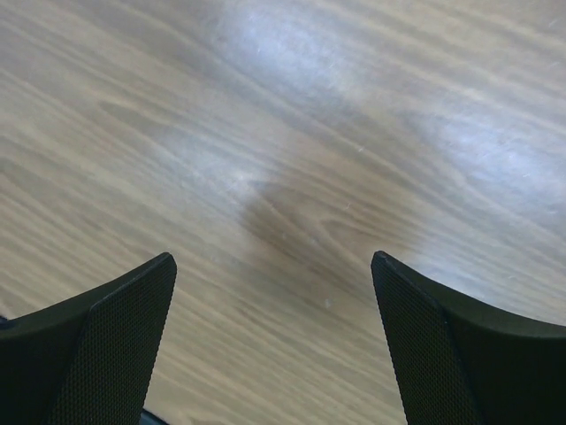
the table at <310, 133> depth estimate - 17.7 centimetres
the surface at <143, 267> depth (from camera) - 12.7 centimetres
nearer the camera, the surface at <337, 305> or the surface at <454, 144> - the surface at <454, 144>
